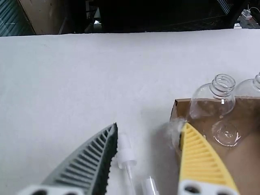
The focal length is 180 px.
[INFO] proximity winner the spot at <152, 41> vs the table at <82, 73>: The table at <82, 73>
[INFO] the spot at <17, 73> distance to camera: 301 millimetres
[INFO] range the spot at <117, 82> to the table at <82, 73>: 62 millimetres
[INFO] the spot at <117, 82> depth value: 297 millimetres
